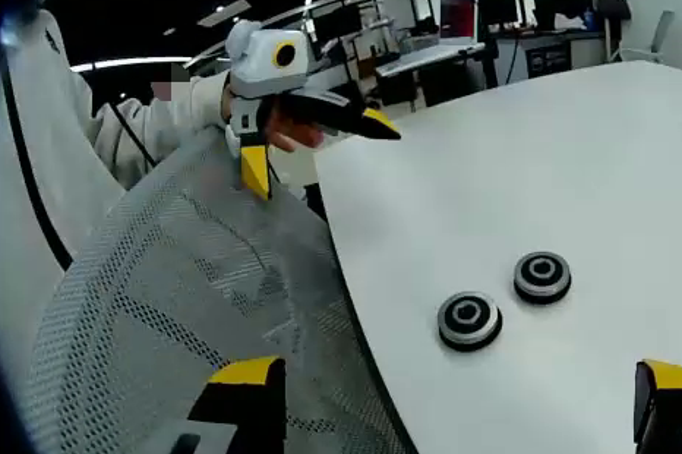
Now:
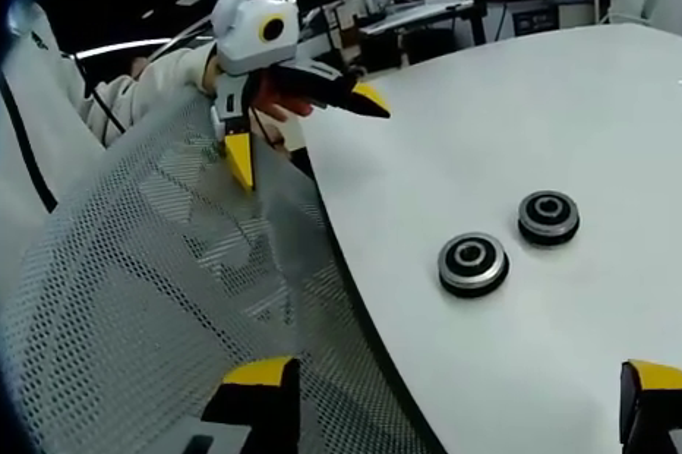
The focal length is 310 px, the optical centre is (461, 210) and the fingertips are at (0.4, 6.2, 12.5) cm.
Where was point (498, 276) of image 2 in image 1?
[492, 331]
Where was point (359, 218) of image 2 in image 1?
[370, 265]
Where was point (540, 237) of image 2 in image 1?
[534, 297]
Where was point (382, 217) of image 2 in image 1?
[389, 266]
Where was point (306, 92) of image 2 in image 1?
[317, 119]
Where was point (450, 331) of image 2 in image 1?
[448, 381]
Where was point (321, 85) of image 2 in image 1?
[331, 112]
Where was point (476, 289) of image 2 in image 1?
[472, 344]
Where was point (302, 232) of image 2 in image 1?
[313, 268]
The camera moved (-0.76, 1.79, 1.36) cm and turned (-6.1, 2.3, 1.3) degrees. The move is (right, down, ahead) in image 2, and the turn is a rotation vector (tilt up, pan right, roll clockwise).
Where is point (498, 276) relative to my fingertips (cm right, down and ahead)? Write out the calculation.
Same point in image 1: (492, 331)
Lens distortion: too large to triangulate
Depth ≈ 18.6 cm
Right of the camera = (x - centre x) × depth / focal length = (498 - 461) × 18.6 / 310 = 2.2 cm
Down from the camera = (y - centre y) × depth / focal length = (276 - 210) × 18.6 / 310 = 4.0 cm
From the fingertips = (right, down, depth) - fingertips = (2.2, 4.0, 18.6) - (0.4, 6.2, 12.5) = (1.8, -2.2, 6.1) cm
Would closing now pinch that exact spot? no
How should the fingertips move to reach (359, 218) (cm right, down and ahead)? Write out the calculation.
Same point in image 1: (370, 265)
Lens distortion: too large to triangulate
Depth ≈ 25.8 cm
Right of the camera ≈ -8.8 cm
Down from the camera ≈ 0.7 cm
From the fingertips = (right, down, depth) - fingertips = (-8.8, 0.7, 25.8) - (0.4, 6.2, 12.5) = (-9.2, -5.5, 13.3) cm
Would closing now pinch that exact spot? no
